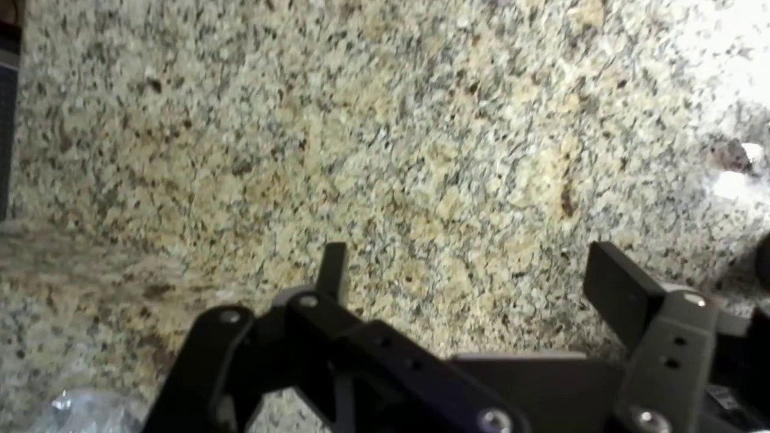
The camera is 15.3 in above the counter.
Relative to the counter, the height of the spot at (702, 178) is 0.0 in.
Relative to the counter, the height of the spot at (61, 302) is 4.4 in.
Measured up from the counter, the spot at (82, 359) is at 4.4 in.
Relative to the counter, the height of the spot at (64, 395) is 4.4 in.
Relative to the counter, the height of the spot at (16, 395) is 4.5 in.
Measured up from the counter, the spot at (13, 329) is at 4.5 in.
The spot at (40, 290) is 4.3 in above the counter.
